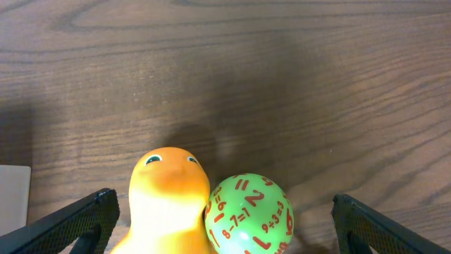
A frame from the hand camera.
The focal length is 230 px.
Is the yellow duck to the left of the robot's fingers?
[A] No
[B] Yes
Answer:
[B]
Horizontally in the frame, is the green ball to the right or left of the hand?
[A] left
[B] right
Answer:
[B]
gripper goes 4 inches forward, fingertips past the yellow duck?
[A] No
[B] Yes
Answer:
[B]
